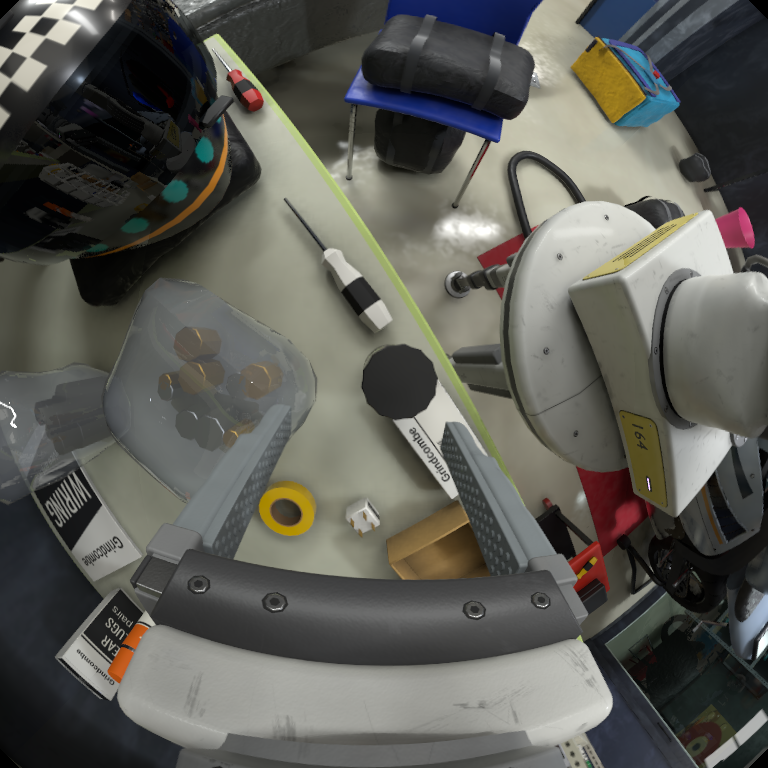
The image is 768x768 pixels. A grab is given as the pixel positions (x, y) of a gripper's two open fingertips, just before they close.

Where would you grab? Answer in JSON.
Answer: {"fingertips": [[360, 409], [430, 347]]}

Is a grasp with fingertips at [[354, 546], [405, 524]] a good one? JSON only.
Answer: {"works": false, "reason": "misses"}

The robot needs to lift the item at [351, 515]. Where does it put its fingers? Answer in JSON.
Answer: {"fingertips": [[344, 522], [381, 503]]}

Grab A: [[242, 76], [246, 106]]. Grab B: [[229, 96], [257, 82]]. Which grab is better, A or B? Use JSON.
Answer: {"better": "B", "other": "too_narrow"}

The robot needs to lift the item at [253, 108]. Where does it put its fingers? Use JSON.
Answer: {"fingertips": [[229, 101], [261, 84]]}

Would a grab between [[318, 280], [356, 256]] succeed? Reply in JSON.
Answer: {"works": true}

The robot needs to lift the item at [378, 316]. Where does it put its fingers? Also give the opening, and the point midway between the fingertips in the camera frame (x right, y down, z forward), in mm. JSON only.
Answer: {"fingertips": [[314, 273], [349, 248]], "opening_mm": 44, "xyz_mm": [-53, -125, 305]}

